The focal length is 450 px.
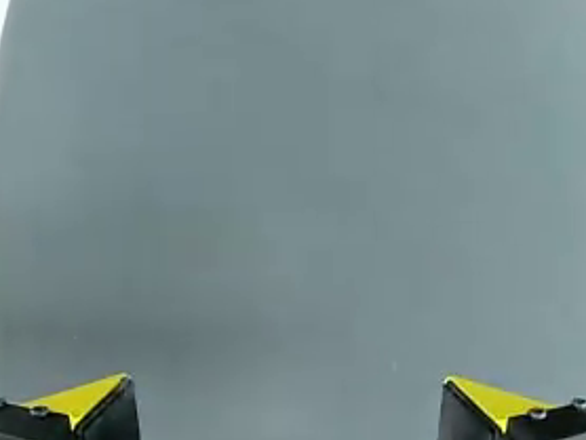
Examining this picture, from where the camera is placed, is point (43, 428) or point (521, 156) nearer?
point (43, 428)

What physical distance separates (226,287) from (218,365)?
48 mm

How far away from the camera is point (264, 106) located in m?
0.274

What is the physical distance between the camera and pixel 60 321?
9.83 inches

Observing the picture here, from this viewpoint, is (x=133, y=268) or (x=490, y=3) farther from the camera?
(x=490, y=3)

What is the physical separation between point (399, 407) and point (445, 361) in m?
0.042

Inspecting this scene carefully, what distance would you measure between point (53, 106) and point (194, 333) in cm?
17.8

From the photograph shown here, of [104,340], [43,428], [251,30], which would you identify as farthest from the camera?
[251,30]

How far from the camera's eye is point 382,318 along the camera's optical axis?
0.266 m

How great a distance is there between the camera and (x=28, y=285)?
0.250 meters

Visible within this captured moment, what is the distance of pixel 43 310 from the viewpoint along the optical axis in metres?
0.249

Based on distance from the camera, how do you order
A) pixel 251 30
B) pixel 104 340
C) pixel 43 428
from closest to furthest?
pixel 43 428 < pixel 104 340 < pixel 251 30

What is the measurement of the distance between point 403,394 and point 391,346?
1.34 inches

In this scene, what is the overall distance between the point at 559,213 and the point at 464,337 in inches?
4.59

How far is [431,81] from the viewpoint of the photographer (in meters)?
0.285

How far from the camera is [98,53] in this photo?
0.885ft

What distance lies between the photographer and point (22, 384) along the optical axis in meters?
0.243

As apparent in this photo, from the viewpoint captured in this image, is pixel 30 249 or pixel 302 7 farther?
pixel 302 7

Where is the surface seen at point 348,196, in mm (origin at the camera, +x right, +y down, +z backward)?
(34, -14, -272)

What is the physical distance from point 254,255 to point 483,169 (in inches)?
6.41

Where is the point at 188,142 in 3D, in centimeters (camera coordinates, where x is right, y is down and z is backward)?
(-6.4, -4.8, -26.8)

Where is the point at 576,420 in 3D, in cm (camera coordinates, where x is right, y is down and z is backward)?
(5.7, 4.0, -7.0)

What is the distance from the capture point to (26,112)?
261 mm
